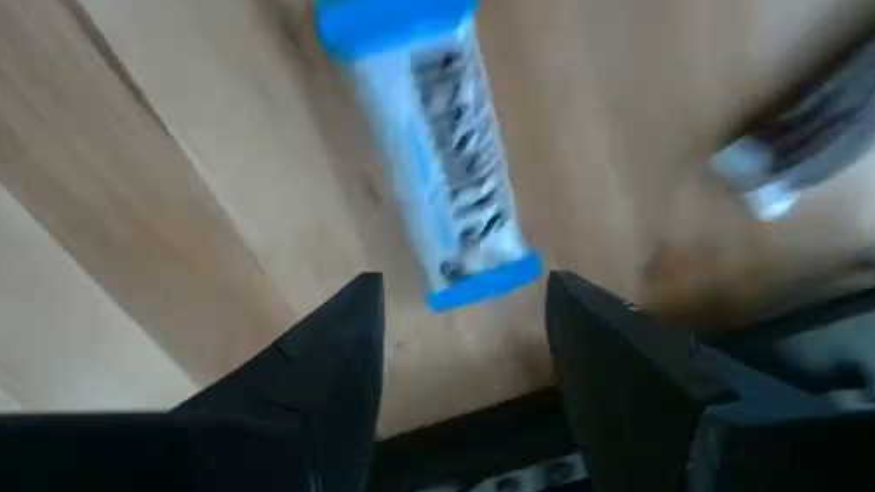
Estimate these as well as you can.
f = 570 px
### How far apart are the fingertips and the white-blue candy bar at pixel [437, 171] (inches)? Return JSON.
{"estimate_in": 1.6}

